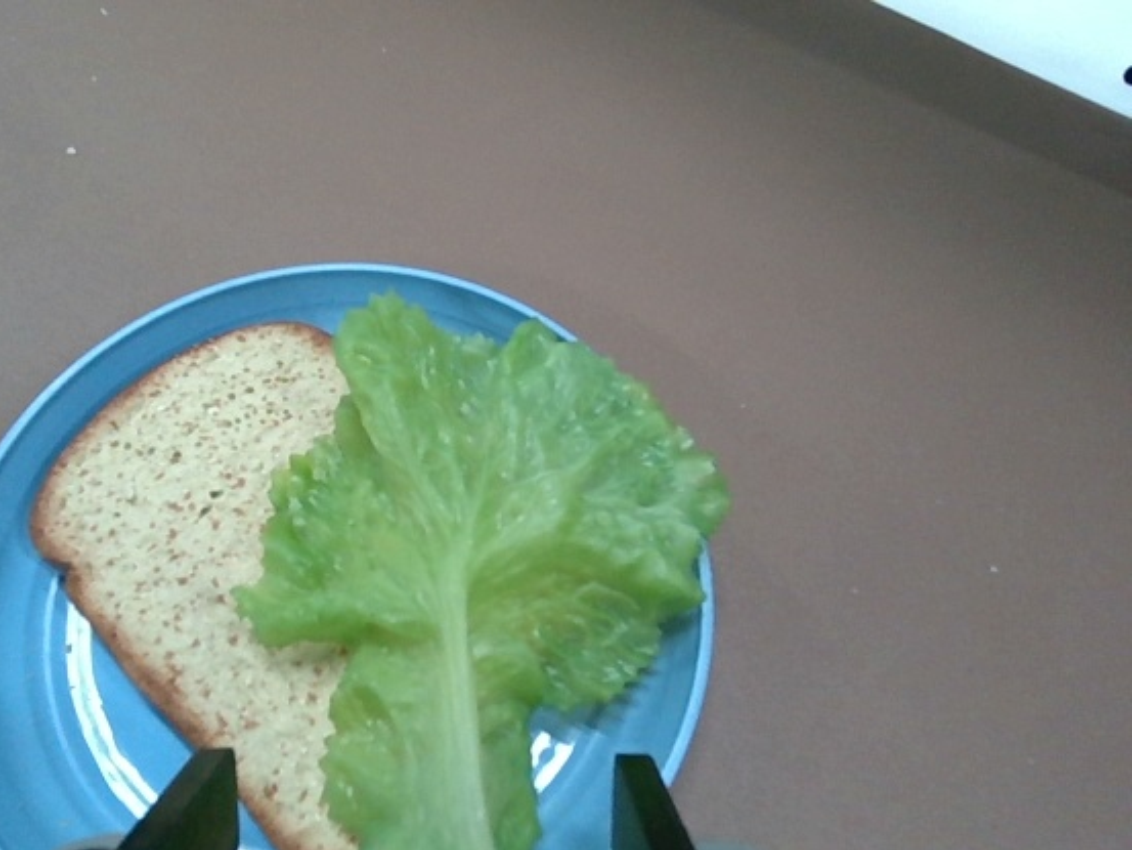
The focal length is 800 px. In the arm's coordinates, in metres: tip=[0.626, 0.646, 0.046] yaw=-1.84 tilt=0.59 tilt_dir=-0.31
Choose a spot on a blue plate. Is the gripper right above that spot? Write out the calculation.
Blue plate: at (56, 752)
Where the gripper would land: (430, 783)
Gap right in the picture ≈ -0.093 m
Gap up in the picture ≈ 0.011 m
Picture right, in the arm's axes = (cos(yaw), sin(yaw)) = (cos(-1.84), sin(-1.84)) = (-0.266, -0.964)
Picture up, in the arm's axes = (-sin(yaw), cos(yaw)) = (0.964, -0.266)
Move = gap right · picture right + gap up · picture up = -0.093 · (-0.266, -0.964) + 0.011 · (0.964, -0.266) = (0.035, 0.087) m
Goal = tip + move = (0.626, 0.646) + (0.035, 0.087) = (0.661, 0.733) m
Distance to move = √(0.035² + 0.087²) = 0.094 m
Lined up (within 0.02 m)? 0.094 ≥ 0.02, so no
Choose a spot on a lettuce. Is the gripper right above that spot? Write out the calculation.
Lettuce: at (498, 523)
Where the gripper would land: (430, 783)
Gap right in the picture ≈ 0.015 m
Gap up in the picture ≈ 0.059 m
Picture right, in the arm's axes = (cos(yaw), sin(yaw)) = (cos(-1.84), sin(-1.84)) = (-0.266, -0.964)
Picture up, in the arm's axes = (-sin(yaw), cos(yaw)) = (0.964, -0.266)
Move = gap right · picture right + gap up · picture up = 0.015 · (-0.266, -0.964) + 0.059 · (0.964, -0.266) = (0.053, -0.030) m
Goal = tip + move = (0.626, 0.646) + (0.053, -0.030) = (0.679, 0.616) m
Distance to move = √(0.053² + (-0.030)²) = 0.061 m
Lined up (within 0.02 m)? 0.061 ≥ 0.02, so no
